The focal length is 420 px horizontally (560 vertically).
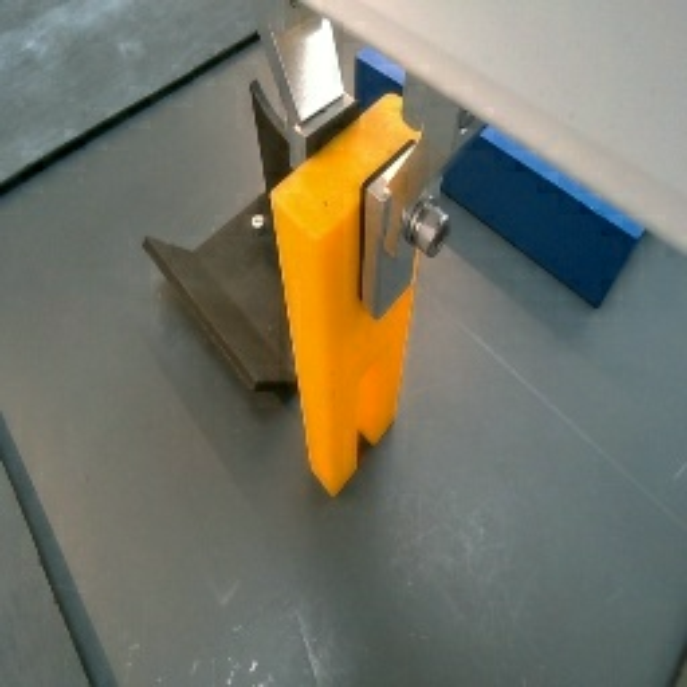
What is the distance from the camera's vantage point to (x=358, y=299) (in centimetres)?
15.9

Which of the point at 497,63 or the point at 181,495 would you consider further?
the point at 181,495

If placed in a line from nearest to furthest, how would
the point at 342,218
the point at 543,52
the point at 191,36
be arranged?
the point at 543,52 < the point at 342,218 < the point at 191,36

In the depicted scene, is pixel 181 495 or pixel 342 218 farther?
pixel 181 495

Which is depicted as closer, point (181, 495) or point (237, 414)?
point (181, 495)

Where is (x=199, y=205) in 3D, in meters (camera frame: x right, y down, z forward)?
(-0.111, -0.085, 0.343)

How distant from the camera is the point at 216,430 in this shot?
0.255 m

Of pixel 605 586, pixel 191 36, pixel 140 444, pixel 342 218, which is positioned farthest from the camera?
pixel 191 36

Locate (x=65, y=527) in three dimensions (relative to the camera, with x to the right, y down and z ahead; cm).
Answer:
(-15.2, 7.7, 23.3)

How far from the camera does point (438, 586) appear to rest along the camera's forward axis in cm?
21.2

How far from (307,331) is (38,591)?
0.171 metres

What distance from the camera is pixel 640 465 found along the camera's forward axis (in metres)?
0.234

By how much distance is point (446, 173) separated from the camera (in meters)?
0.323

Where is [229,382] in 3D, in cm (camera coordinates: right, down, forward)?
(-6.8, 1.9, 26.9)

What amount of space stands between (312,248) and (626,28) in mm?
89

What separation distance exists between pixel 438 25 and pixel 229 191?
30.0 cm

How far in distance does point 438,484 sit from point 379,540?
0.136 ft

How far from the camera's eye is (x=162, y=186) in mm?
355

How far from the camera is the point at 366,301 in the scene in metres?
0.153

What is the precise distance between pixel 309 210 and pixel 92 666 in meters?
0.200

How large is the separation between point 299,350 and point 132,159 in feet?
0.953

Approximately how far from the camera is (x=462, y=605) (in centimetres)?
20.8

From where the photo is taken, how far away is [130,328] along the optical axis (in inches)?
11.44
